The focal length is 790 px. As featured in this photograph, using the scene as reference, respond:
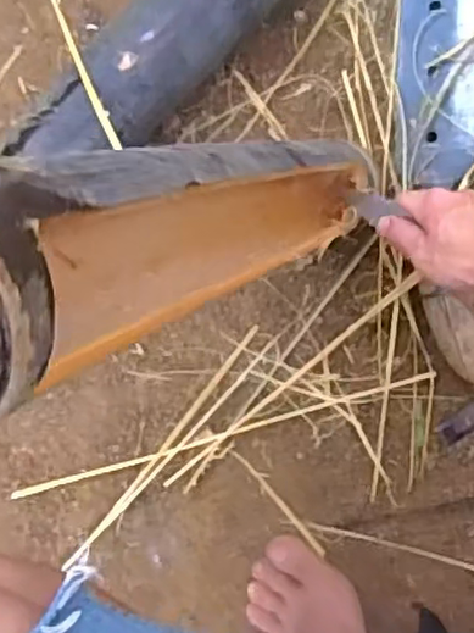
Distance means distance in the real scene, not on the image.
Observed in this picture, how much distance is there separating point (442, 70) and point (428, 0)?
5.9 cm

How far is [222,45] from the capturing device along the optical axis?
0.627 m

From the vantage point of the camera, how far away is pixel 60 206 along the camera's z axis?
0.258 m

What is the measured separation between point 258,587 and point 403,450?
0.589ft

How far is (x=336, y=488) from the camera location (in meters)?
0.679

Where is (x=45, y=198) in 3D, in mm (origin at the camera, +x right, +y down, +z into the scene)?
(-57, -37, 255)

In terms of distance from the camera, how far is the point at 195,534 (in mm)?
725

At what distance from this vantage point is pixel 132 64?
0.619 meters

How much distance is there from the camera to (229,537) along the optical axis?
0.718m

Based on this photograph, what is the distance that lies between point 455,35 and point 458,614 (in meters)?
0.491

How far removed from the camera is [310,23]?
653 millimetres

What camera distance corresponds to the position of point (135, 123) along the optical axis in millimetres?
637

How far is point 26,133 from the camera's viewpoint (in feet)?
2.119

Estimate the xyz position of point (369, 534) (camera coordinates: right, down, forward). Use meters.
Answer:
(0.118, 0.189, 0.683)

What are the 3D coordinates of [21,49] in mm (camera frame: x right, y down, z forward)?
(-183, -236, 724)
